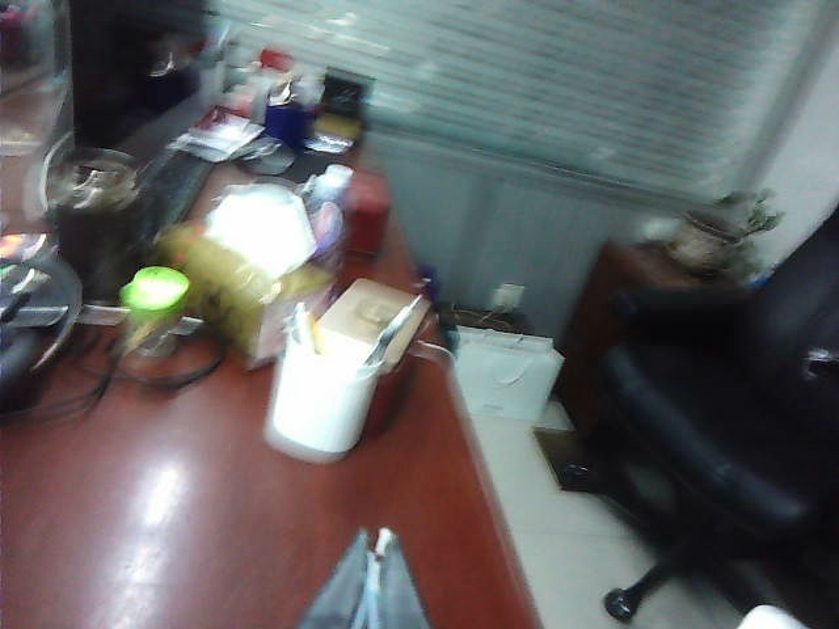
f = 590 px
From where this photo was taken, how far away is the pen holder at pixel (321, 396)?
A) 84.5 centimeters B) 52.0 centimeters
B) 52.0 centimeters
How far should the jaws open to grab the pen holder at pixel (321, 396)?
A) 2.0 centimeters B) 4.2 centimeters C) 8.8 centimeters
C) 8.8 centimeters
